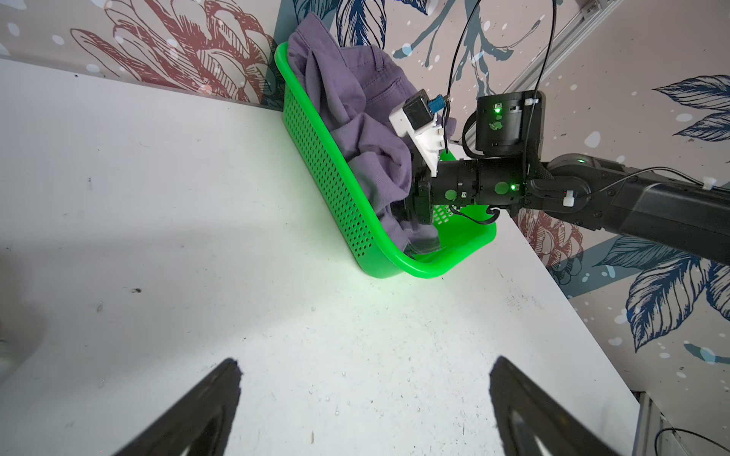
Input: How far from the basket at x=327, y=178 is point x=377, y=284? Use a full sentence.
Output: Measured in 3D, the distance from point x=377, y=284 to the basket at x=327, y=178 is 0.15 meters.
Input: How far from point x=556, y=421 is point x=324, y=99? Use a full sentence.
Output: Measured in 3D, the distance from point x=324, y=99 to point x=556, y=421 is 0.35 meters.
Input: How far from point x=304, y=393 is point x=594, y=90? Use a full sentence.
Output: Measured in 3D, the distance from point x=594, y=90 to point x=304, y=393 is 0.83 meters.
Input: How far from point x=209, y=127 is point x=89, y=300? Use a full sentence.
Output: Measured in 3D, the distance from point x=89, y=300 to point x=209, y=127 is 0.23 meters.
Input: How far from the camera would you say the basket at x=327, y=178 is? Use a full sentence.
Output: Measured from the camera, the basket at x=327, y=178 is 0.35 meters away.
Input: Distance from camera to point x=594, y=90: does it exceed 1 meter?
Output: No.
Input: What's the range from the camera to point x=304, y=393? Use a full sentence.
Output: Relative to the camera, point x=304, y=393 sits at a depth of 0.24 meters.
Input: Estimate the distance between the camera and point x=209, y=127. Use a full sentence.
Output: From where the picture was taken, point x=209, y=127 is about 0.34 meters away.
